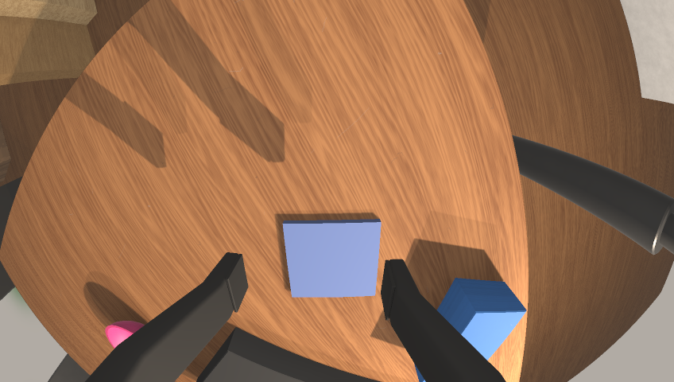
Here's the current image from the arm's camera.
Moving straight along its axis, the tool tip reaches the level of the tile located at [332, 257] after 1.7 inches.
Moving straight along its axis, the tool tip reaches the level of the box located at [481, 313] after 0.4 inches.
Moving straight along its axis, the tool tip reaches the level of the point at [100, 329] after 1.5 inches.
